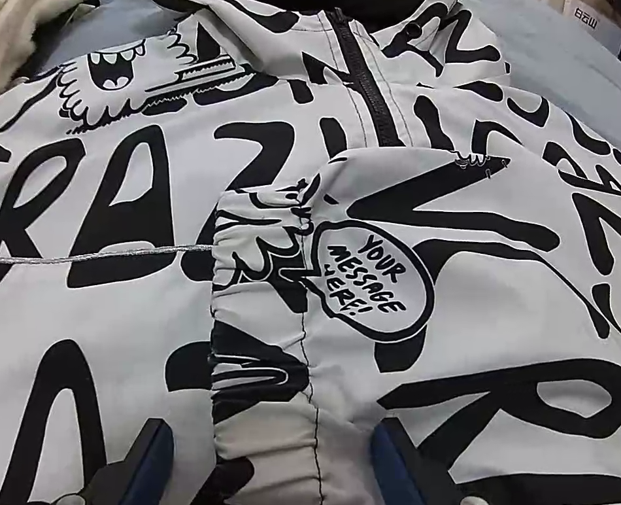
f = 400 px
(1) What's the front-to-back distance from point 65,449 to point 317,223, relative to the camera? Tell me briefly.
Solution: by 5.0 cm
(2) How much further away from here is point 18,110 than point 260,479? Tell me briefly.
Solution: Point 18,110 is farther by 9.4 cm.
(3) does point 327,381 exceed 20 cm in distance from the camera
(yes/no)
Solution: no
(4) Estimate the real-world distance between point 18,110 and point 260,479. Tell me briefly.
Solution: Approximately 24.1 cm.
(5) Which one's further back, point 342,447 or point 39,104? Tell me briefly.
Solution: Point 39,104 is more distant.
(6) How far are point 39,104 and point 317,223 from each other? Tell me briefly.
Solution: Roughly 18.7 cm.
